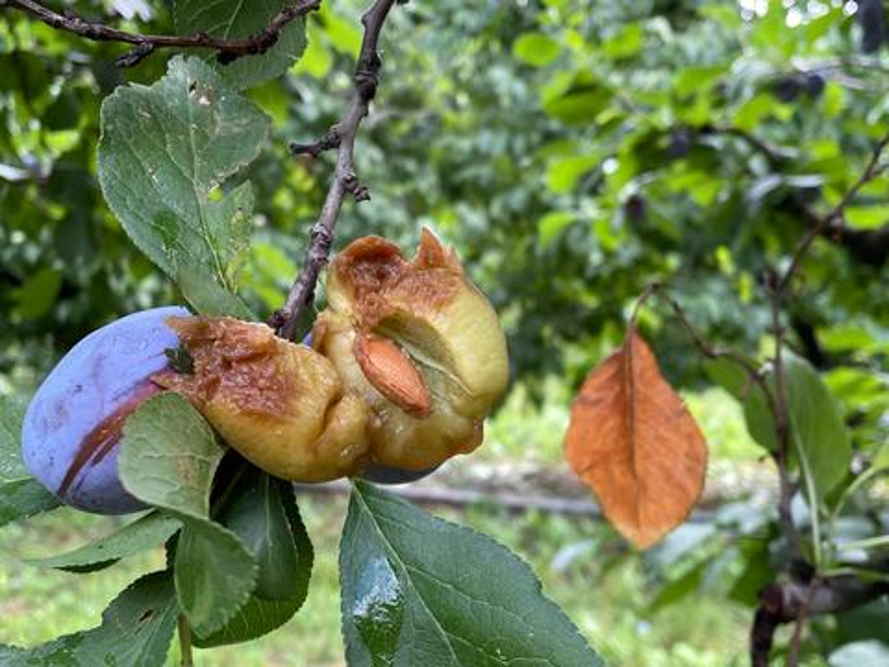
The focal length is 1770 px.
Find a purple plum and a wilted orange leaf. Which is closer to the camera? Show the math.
Purple plum: pixel (95, 410), depth ≈ 30.5 cm
Wilted orange leaf: pixel (636, 445), depth ≈ 51.9 cm
Compare the depths: 30.5 < 51.9
Closer: purple plum
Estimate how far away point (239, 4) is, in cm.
38.2
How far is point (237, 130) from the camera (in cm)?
33.4
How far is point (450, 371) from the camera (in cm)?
29.9
